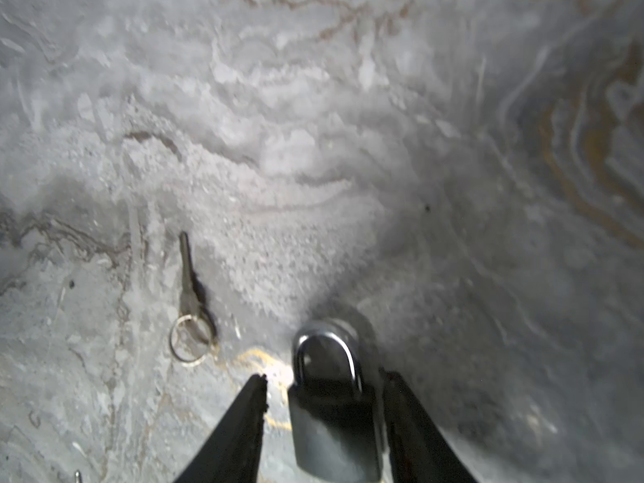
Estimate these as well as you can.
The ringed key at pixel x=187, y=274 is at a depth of 130 millimetres.
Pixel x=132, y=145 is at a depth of 134 millimetres.
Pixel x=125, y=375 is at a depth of 156 millimetres.
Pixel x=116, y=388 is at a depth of 160 millimetres.
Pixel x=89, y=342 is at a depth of 165 millimetres.
